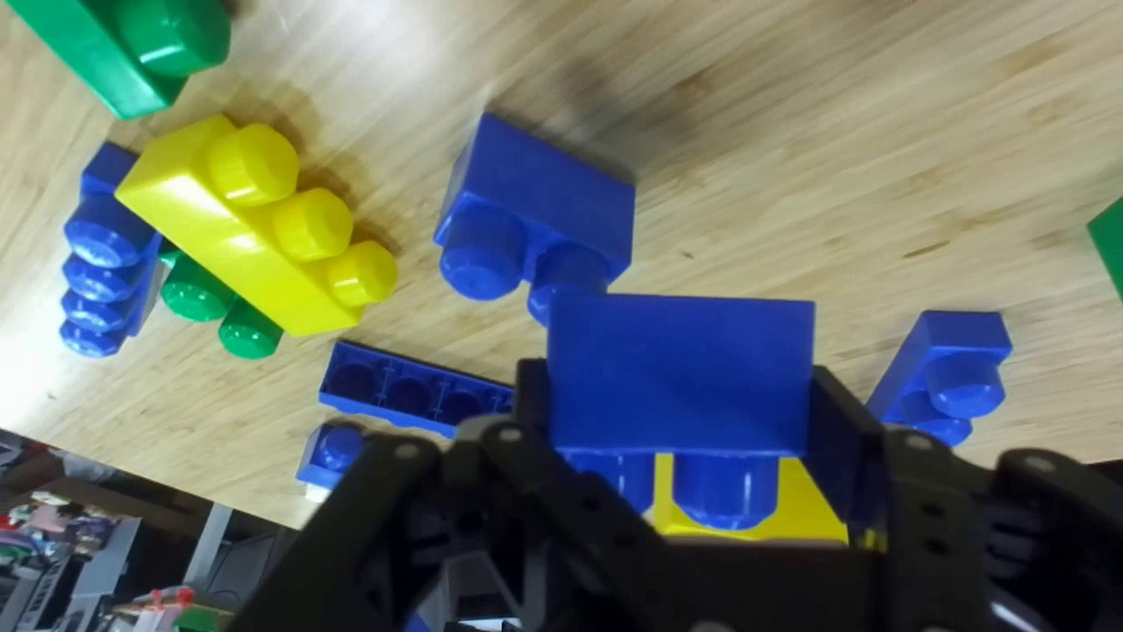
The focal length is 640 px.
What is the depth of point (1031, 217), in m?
0.24
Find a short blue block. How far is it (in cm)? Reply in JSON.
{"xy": [680, 371], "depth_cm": 14.9}
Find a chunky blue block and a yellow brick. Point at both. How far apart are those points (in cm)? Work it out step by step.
Chunky blue block: pixel (110, 269), depth ≈ 27.1 cm
Yellow brick: pixel (208, 187), depth ≈ 22.8 cm
Gap in the image plane ≈ 6.9 cm
Depth gap = 27.1 − 22.8 = 4.3 cm
Distance = √(gap in the image plane² + depth gap²) = √(6.9² + 4.3²) = 8.1 cm
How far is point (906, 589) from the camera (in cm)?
7.7
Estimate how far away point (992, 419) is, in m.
0.37
